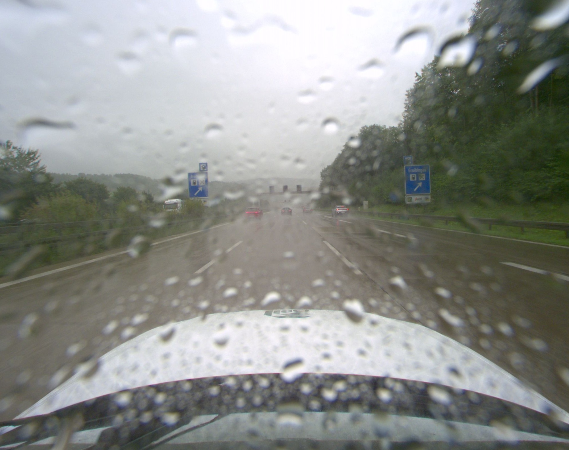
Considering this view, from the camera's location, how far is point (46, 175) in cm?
3511

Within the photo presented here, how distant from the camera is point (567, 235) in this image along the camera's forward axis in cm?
1243

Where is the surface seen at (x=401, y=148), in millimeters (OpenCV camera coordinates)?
(11287, -7341, 26151)

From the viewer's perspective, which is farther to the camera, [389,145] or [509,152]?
[389,145]

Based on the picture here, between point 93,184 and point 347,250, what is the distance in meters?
49.4

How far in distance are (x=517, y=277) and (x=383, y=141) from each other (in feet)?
75.8

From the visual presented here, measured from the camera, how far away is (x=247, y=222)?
28059 millimetres

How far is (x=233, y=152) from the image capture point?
27191 millimetres

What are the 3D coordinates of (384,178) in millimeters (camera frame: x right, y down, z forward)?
(9898, -4615, 27290)

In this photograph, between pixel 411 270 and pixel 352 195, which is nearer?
pixel 411 270

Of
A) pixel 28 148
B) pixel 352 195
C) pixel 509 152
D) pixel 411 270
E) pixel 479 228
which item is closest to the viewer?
pixel 411 270

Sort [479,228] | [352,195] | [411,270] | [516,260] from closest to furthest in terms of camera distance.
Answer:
[411,270] → [516,260] → [479,228] → [352,195]

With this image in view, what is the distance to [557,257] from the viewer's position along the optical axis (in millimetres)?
7807

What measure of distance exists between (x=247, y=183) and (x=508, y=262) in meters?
23.4

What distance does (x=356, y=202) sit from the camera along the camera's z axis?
57.7 meters

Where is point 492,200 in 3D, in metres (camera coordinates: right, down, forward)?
(15.38, -1.80, 20.42)

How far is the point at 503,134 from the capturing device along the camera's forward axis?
17149 mm

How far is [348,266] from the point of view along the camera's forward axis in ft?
23.3

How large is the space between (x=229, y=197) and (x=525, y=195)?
76.0 ft

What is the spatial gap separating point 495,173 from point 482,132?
10.9 meters

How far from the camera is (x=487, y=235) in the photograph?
13.3 meters

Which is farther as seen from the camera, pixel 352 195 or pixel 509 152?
pixel 352 195

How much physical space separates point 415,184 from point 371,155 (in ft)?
16.5
